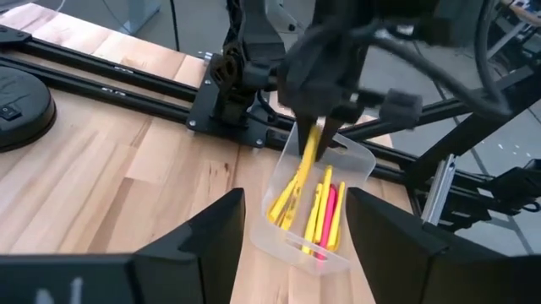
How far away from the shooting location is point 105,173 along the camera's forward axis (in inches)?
13.65

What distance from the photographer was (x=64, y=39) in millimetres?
454

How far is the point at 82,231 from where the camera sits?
29.8 centimetres

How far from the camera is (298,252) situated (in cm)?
34.2

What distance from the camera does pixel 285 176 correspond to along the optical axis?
438mm

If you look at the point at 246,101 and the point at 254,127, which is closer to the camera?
the point at 246,101

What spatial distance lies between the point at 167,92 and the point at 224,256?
42.9cm

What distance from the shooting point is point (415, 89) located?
2.851 meters

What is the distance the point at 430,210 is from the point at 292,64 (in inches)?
15.67

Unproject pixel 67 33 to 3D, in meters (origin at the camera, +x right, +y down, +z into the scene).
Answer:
(-0.355, -0.210, 0.467)

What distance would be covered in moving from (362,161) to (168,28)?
6.812 ft

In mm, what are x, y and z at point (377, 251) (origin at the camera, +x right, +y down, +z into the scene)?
(31, 29, 81)

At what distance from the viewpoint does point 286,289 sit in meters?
0.336

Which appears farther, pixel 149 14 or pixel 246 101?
pixel 149 14

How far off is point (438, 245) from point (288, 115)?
18.20 inches

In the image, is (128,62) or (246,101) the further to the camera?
(128,62)

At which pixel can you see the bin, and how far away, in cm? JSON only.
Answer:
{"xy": [364, 162], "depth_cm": 43.4}

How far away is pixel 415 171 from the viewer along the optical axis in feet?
1.671
